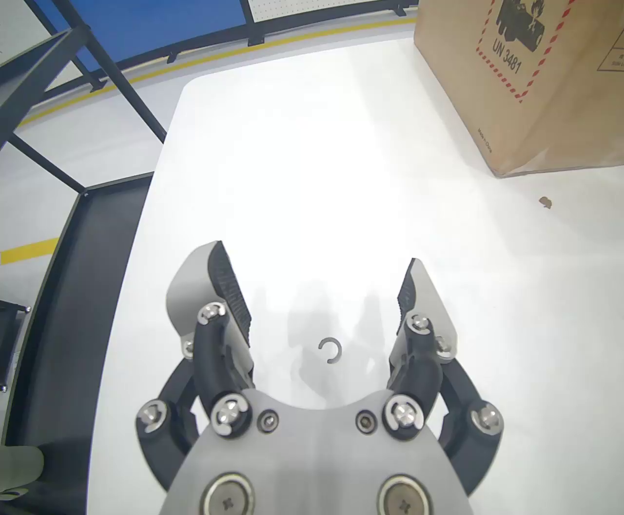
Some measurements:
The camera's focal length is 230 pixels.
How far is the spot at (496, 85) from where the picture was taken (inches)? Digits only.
7.9

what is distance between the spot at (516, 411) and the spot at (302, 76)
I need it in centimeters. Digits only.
45.8

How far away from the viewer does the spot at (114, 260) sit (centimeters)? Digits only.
55.7

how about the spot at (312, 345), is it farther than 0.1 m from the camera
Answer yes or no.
yes

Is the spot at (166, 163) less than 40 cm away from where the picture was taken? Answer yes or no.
yes

